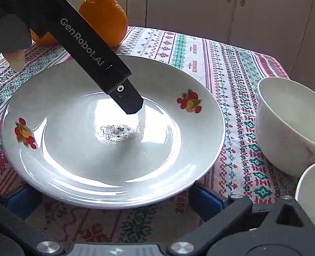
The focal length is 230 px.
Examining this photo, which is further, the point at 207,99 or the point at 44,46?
the point at 44,46

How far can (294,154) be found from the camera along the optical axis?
156 mm

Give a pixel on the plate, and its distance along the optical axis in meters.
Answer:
[113,160], 0.158 meters

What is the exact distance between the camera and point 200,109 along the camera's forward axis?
0.184 m

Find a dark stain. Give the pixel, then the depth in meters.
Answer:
[116, 131], 0.175 meters

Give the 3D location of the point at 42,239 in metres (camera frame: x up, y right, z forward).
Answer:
(-0.033, -0.033, 0.055)

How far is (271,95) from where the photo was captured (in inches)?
8.38

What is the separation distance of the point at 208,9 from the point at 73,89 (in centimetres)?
88.4

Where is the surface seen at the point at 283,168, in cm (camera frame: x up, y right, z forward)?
(-3.4, 11.1, 17.5)

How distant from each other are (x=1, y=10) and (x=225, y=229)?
175 millimetres

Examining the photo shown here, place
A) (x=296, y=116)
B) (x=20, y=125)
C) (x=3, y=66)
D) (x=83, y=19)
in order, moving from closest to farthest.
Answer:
(x=83, y=19) → (x=20, y=125) → (x=296, y=116) → (x=3, y=66)

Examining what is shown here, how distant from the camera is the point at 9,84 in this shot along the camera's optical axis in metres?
0.240

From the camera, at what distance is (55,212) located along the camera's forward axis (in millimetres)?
135

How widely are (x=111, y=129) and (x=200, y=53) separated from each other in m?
0.257

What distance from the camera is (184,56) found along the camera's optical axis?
1.145 feet

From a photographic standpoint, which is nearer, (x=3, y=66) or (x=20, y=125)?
(x=20, y=125)

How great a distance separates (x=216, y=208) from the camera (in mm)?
101

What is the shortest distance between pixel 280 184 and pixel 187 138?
0.098m

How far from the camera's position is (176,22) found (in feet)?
3.041
